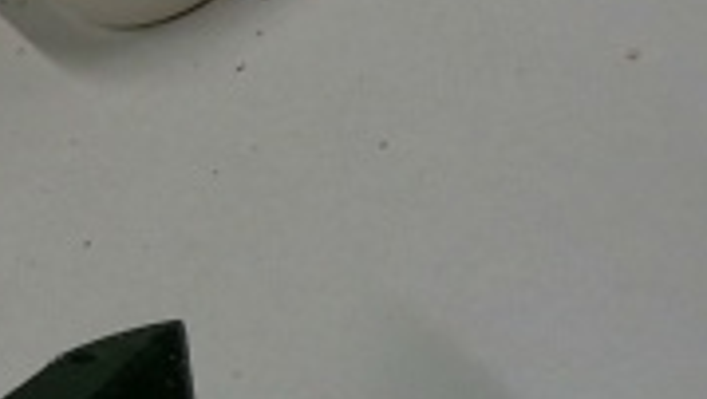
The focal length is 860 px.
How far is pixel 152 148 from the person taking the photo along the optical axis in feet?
0.575

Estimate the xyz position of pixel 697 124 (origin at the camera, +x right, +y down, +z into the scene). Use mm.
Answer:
(55, -12, 133)

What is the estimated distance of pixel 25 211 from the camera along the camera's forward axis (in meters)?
0.176

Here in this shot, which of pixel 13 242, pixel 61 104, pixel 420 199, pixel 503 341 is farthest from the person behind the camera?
pixel 61 104

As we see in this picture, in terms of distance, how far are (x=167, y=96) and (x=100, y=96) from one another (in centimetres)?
1.6

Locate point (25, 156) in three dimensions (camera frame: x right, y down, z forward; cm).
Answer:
(-6.3, -0.8, 18.7)

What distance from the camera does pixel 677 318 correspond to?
0.371 feet

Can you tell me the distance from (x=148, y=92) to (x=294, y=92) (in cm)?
3.3

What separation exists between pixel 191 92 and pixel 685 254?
0.342ft

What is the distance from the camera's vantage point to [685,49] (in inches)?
5.64

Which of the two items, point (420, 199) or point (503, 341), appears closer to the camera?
point (503, 341)

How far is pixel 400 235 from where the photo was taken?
0.461ft

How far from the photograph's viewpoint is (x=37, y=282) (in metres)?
0.163

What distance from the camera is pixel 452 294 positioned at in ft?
0.426

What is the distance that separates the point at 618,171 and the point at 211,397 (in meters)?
0.072

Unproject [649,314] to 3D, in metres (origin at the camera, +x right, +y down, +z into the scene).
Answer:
(0.042, 0.016, 0.115)

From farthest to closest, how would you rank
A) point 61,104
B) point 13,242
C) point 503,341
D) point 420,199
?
1. point 61,104
2. point 13,242
3. point 420,199
4. point 503,341

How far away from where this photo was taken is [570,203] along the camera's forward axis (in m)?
0.132

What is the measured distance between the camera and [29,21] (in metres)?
0.217

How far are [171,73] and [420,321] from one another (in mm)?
86

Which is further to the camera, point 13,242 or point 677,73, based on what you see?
point 13,242

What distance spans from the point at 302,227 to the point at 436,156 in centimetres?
2.6
